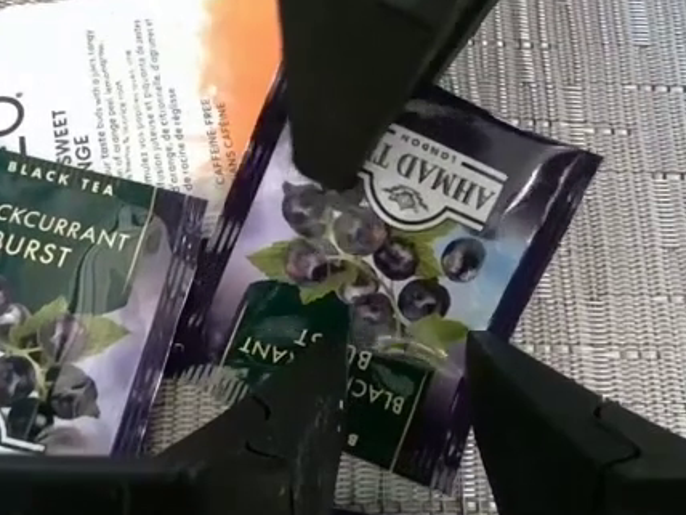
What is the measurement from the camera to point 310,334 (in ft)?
0.35

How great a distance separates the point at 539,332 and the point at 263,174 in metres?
0.07

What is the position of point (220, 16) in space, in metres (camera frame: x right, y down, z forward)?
(-0.030, -0.058, 0.127)

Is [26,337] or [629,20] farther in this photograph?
[629,20]

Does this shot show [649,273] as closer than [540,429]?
No

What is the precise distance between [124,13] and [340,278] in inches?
3.26

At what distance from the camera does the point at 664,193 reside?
12.6 cm

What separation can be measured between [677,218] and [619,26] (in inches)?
2.11

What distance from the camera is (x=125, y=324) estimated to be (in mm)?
105

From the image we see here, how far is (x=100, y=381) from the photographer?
0.10 m

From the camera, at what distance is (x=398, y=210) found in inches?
4.51

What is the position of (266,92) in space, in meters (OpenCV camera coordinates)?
(-0.018, -0.039, 0.122)

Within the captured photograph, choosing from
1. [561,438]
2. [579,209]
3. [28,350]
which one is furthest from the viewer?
[579,209]

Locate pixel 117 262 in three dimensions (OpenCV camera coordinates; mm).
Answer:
(-47, 1, 108)

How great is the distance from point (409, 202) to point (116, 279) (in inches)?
2.53

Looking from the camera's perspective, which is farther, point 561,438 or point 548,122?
point 548,122

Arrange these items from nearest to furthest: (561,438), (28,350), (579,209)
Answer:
(561,438) < (28,350) < (579,209)

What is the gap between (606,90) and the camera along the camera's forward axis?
13.2 cm

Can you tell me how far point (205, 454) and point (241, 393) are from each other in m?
0.04

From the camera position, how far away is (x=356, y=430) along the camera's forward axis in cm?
10.3

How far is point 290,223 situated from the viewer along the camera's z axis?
11.3 centimetres

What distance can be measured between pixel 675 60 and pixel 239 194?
11.8 centimetres

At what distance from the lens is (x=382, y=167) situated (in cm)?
11.6
